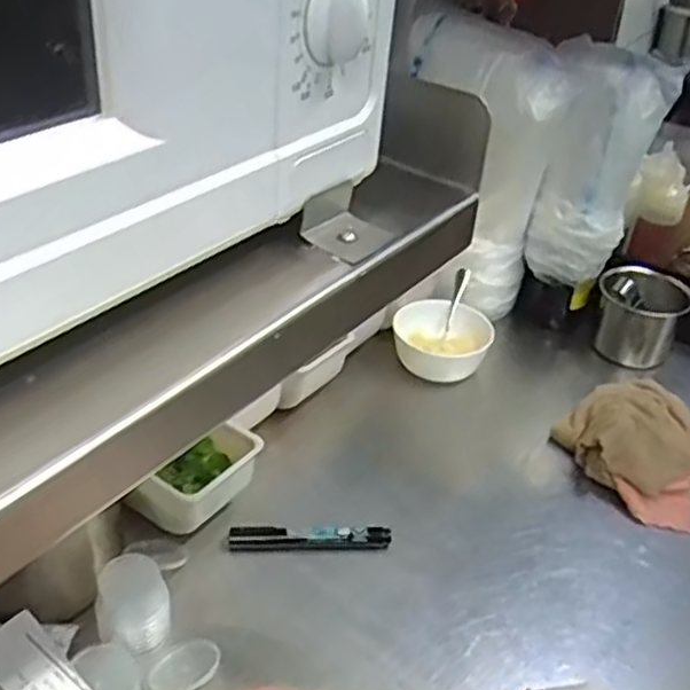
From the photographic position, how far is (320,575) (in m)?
0.64

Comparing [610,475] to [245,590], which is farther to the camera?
[610,475]

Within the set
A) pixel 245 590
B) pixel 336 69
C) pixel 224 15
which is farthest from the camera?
pixel 245 590

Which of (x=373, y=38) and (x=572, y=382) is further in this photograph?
(x=572, y=382)

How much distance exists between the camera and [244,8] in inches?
11.86

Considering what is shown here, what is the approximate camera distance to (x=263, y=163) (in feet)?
1.10

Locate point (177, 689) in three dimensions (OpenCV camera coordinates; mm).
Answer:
(-115, 236, 547)

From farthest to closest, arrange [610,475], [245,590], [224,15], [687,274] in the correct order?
[687,274] > [610,475] > [245,590] > [224,15]

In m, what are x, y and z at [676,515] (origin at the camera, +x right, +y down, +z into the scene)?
(0.298, 0.153, 0.716)

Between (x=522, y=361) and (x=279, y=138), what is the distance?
0.70 metres

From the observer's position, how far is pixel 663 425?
781 millimetres

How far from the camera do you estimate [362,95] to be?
377 millimetres

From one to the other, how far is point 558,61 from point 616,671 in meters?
0.59

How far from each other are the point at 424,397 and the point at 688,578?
1.061 feet

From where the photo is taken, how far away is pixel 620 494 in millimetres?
725

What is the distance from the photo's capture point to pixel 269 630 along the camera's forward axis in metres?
0.60

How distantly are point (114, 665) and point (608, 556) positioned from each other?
405 millimetres

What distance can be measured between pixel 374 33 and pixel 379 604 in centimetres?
43.3

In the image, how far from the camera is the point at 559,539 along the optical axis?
685 millimetres

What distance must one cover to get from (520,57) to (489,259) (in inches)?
8.78

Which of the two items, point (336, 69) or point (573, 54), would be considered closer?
point (336, 69)

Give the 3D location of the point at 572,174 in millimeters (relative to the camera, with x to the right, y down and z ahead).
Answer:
(247, -185, 869)

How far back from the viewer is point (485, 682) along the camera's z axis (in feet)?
1.89
